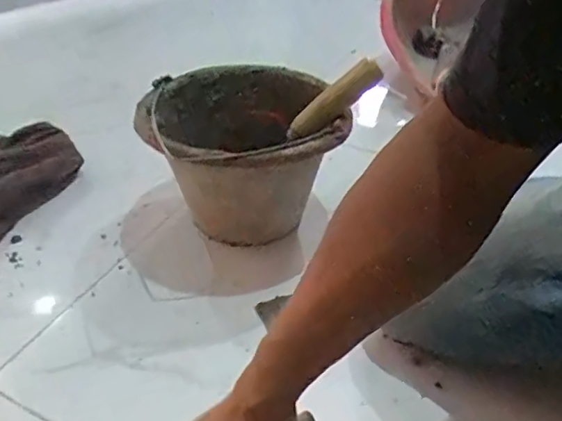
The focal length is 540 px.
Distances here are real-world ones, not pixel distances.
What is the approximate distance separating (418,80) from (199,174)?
0.773 metres

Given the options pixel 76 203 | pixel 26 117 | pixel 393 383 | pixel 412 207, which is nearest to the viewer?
pixel 412 207

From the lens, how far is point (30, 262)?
690 millimetres

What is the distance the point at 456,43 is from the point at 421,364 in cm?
88.8

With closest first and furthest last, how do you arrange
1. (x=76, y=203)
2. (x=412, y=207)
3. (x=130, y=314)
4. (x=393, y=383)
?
(x=412, y=207), (x=393, y=383), (x=130, y=314), (x=76, y=203)

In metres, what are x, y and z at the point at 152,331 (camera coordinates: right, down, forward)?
(-0.140, 0.132, 0.592)

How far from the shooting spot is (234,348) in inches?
23.03

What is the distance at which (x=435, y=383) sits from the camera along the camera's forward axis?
0.532 metres

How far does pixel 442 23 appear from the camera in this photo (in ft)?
4.083

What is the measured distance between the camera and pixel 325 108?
25.65 inches

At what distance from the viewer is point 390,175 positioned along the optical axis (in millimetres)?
361

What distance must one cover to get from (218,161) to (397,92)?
692mm

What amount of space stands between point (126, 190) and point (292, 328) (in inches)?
24.25

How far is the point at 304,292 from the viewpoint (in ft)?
1.223

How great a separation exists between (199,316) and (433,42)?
876mm

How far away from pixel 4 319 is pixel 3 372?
0.238ft

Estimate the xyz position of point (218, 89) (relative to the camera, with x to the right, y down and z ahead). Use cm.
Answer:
(-8.4, -16.4, 73.6)

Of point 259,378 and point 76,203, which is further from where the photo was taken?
point 76,203

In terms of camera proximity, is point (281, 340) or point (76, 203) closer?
point (281, 340)

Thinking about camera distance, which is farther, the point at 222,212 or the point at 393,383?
the point at 222,212

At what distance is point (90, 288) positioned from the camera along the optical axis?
2.112 ft

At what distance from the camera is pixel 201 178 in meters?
0.588

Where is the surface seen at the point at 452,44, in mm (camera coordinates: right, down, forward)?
(381, -368, 1207)
